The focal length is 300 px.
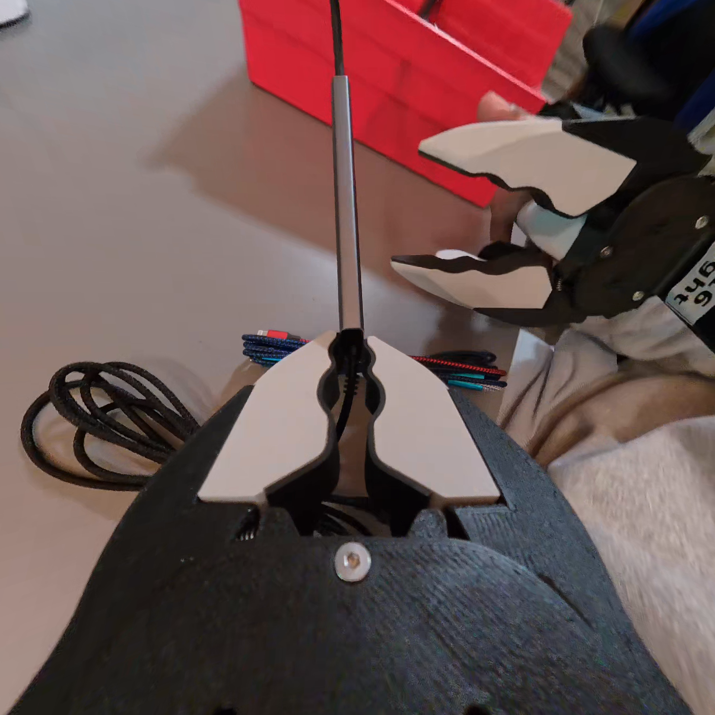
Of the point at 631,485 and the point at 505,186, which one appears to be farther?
the point at 631,485

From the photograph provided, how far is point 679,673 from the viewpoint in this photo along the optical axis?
0.504 ft

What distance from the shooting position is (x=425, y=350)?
243 millimetres

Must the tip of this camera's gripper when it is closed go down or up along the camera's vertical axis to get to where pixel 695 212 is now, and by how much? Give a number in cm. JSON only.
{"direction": "up", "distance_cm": 5.9}

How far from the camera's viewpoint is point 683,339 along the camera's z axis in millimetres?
264

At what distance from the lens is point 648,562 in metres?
0.19

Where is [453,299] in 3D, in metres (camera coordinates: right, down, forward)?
(0.055, -0.033, 0.172)

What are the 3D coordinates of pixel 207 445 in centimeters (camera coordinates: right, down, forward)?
(-3.8, 2.2, 7.5)

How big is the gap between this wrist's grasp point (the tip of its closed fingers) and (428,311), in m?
0.13

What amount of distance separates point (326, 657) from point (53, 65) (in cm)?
39.8

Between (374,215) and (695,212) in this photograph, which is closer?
(695,212)

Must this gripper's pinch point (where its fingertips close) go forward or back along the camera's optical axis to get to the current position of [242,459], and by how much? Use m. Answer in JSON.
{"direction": "back", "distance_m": 0.073}

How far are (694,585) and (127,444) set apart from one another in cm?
31.9

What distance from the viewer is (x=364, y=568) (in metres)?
0.05

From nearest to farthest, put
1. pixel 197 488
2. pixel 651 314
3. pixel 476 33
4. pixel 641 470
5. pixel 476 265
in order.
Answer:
pixel 197 488, pixel 476 265, pixel 641 470, pixel 651 314, pixel 476 33

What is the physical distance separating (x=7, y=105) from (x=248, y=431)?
12.48 inches

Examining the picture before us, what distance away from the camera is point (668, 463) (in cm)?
21.3

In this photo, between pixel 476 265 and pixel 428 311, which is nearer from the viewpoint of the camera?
pixel 476 265

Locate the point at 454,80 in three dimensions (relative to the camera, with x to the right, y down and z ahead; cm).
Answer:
(7.6, -21.4, 23.3)

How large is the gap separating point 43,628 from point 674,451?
383 millimetres

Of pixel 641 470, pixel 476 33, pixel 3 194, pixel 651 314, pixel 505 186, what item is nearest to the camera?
pixel 505 186

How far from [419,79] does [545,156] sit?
0.18 m

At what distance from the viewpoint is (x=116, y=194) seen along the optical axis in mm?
210

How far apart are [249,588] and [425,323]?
22.7 cm

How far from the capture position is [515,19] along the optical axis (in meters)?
0.33

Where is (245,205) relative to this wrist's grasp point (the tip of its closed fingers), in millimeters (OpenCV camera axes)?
(-87, -112, 95)

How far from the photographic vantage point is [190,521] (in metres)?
0.06
